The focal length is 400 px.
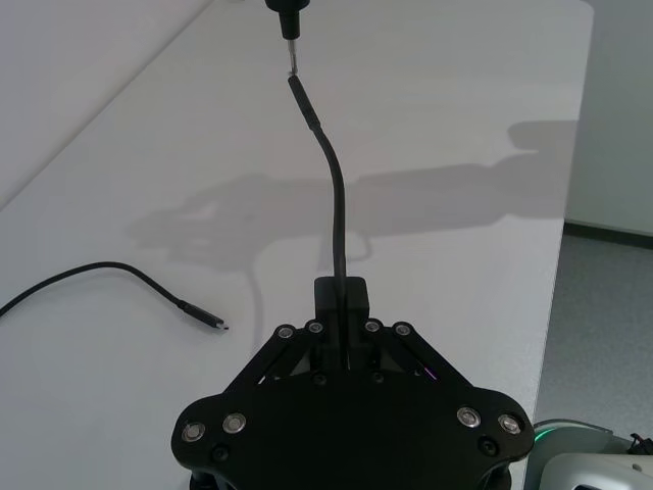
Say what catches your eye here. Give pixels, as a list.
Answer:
- thin black data cable [339, 194]

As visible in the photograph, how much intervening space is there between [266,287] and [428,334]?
0.121m

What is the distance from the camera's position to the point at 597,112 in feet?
3.169

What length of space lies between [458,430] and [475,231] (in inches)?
10.11

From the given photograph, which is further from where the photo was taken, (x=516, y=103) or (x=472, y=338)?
(x=516, y=103)

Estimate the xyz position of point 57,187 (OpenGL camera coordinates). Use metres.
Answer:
(-0.257, 0.057, -0.381)

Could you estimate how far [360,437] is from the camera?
95 millimetres

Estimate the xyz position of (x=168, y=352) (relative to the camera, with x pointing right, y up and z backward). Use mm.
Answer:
(-106, -72, -271)

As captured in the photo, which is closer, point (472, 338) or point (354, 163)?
point (472, 338)

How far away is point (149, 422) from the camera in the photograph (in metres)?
0.244

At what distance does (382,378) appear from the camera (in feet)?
0.370

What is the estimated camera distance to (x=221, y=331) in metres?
0.280

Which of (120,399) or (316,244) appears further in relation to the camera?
(316,244)

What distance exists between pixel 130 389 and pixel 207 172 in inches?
8.28

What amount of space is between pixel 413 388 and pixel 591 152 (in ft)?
3.904

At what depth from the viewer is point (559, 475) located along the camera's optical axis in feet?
2.193

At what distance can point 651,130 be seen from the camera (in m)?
0.947

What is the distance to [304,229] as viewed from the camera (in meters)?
0.338
